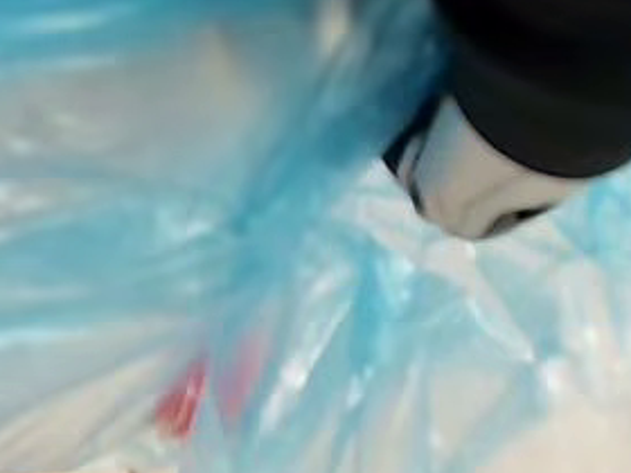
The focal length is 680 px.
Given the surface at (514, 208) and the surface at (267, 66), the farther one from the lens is the surface at (267, 66).
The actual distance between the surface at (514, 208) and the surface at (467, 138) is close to 0.01 m.
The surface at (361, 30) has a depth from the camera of 0.09 m.
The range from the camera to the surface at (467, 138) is 0.09 m.
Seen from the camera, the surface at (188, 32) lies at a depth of 0.11 m.
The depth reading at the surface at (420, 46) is 0.09 m.
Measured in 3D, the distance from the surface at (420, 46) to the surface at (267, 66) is 0.03 m.
